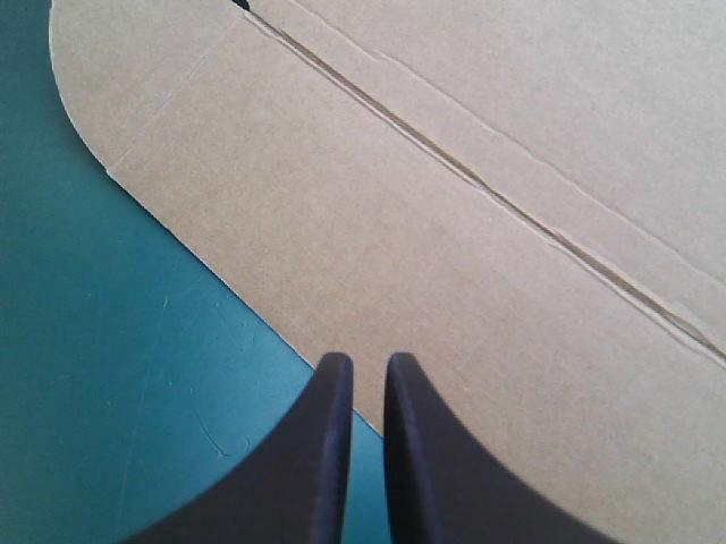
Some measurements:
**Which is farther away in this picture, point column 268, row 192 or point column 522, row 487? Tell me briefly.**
Point column 268, row 192, by depth.

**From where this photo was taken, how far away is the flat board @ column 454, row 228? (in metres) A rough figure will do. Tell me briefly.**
Its depth is about 0.24m.

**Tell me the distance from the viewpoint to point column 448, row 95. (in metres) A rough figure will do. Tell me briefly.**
Roughly 0.27m from the viewpoint.

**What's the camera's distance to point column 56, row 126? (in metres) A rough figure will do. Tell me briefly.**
Close to 0.27m.

